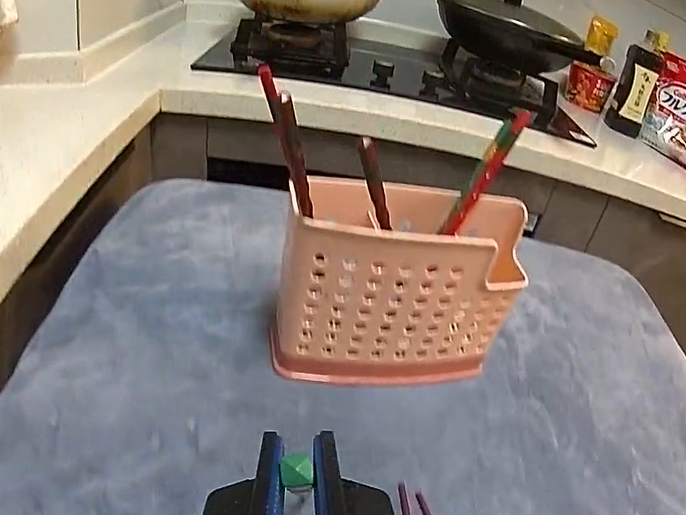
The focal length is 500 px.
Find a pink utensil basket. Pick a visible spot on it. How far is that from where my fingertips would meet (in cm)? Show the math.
Where the fingertips would meet: pixel (296, 445), depth ~ 13.1 cm
Pink utensil basket: pixel (411, 306), depth ~ 34.3 cm
Forward = object depth - fingertip depth = 34.3 - 13.1 = 21.2 cm
Right of the fingertips ~ 7.9 cm
Down from the fingertips ~ -4.1 cm
Distance = sqrt(forward**2 + right**2 + down**2) = sqrt(21.2**2 + 7.9**2 + (-4.1)**2) = 23.0 cm
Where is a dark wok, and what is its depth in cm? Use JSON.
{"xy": [501, 32], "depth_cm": 74.6}
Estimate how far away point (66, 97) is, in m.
0.644
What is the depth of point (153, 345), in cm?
39.6
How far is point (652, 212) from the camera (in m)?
0.751
